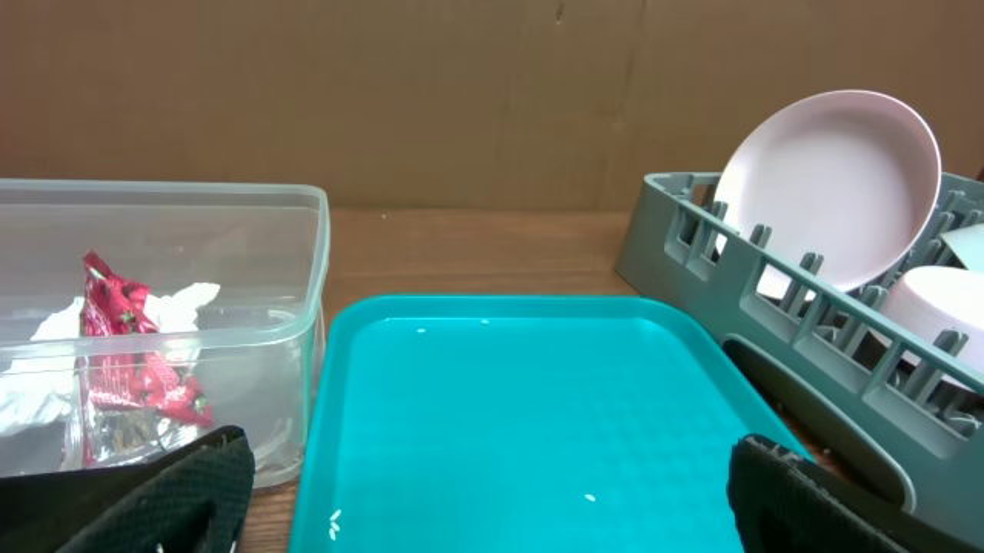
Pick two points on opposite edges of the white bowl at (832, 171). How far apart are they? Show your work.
Real size ≈ 16.1 cm
Opposite edges: (755, 129), (923, 228)
Size in the image = √((923 - 755)² + (228 - 129)²) = 195 px
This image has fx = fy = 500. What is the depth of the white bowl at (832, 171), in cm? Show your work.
Depth = focal length · real size / size in the image = 500 · 16.1 / 195 = 41.3 cm
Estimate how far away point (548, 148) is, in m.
0.608
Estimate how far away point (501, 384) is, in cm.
35.4
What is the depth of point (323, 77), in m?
0.517
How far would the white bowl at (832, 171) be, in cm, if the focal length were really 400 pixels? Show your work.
Depth = focal length · real size / size in the image = 400 · 16.1 / 195 = 33.0 cm
